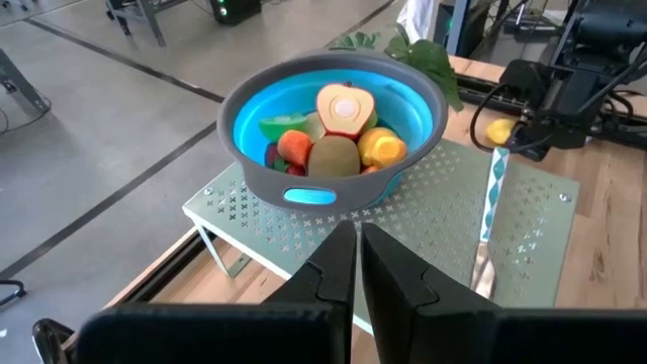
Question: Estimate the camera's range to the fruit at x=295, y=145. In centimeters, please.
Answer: 29.5 cm

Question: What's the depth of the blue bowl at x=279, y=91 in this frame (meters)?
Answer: 0.347 m

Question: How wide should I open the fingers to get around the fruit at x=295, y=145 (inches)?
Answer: 1.2 in

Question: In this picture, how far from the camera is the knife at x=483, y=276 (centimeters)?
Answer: 25.1 cm

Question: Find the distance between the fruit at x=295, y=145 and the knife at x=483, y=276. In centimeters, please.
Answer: 18.8 cm

